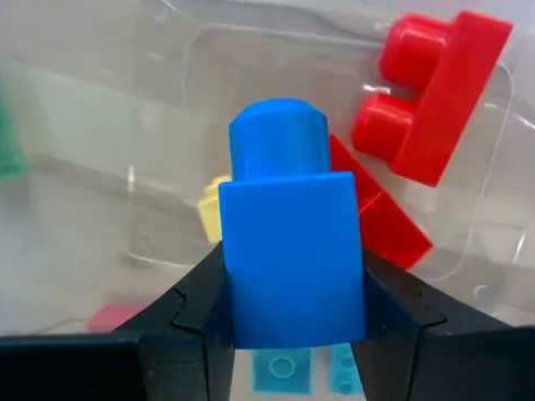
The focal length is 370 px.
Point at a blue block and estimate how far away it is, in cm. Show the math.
Pixel: (282, 367)
Edges: (252, 371), (311, 371)
Apparent size = 311 − 252 = 59 px
Physical size ≈ 3.1 cm
Distance = focal length × physical size ÷ apparent size = 370 × 3.1 ÷ 59 = 19.4 cm
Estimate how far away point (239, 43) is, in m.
0.172
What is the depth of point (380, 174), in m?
0.180
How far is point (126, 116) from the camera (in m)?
0.186
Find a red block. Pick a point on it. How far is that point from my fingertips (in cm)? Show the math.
Where the fingertips would meet: pixel (295, 262), depth ≈ 10.9 cm
Red block: pixel (441, 55), depth ≈ 13.5 cm
Ahead = object depth − fingertip depth = 13.5 − 10.9 = 2.6 cm
Right of the fingertips ≈ 5.8 cm
Down from the fingertips ≈ -7.3 cm
Total distance = √(ahead² + right² + down²) = √(2.6² + 5.8² + (-7.3)²) = 9.7 cm
